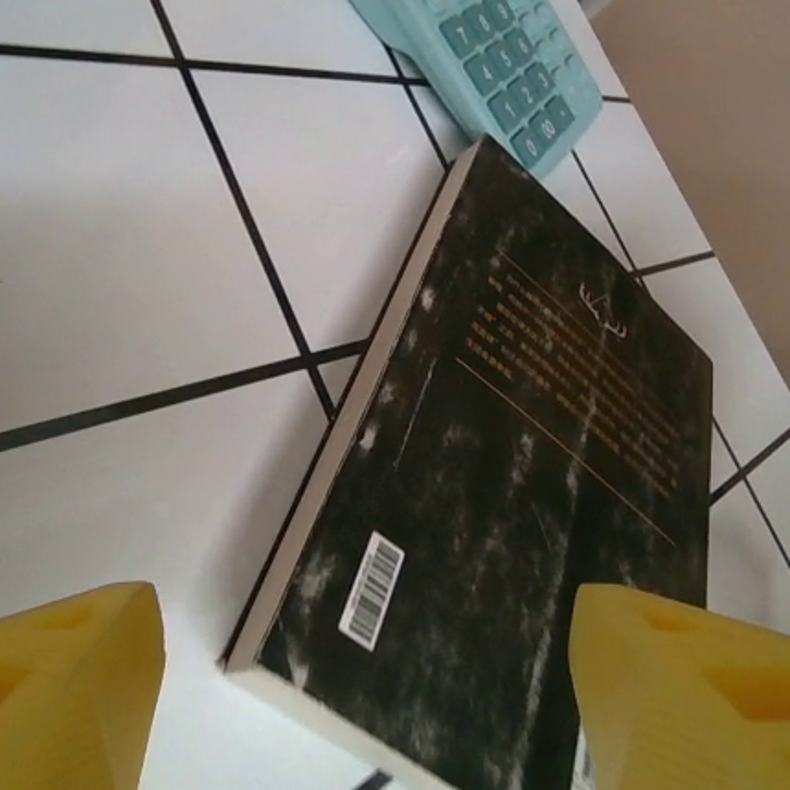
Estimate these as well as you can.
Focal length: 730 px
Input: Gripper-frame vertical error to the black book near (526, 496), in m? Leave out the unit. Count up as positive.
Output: -0.06
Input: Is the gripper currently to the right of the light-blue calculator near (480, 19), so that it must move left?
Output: no
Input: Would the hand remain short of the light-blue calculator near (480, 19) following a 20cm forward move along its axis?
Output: yes
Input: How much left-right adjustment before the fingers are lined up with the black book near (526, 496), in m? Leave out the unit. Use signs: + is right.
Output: +0.05
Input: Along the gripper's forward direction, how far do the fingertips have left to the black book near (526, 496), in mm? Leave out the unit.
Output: 100
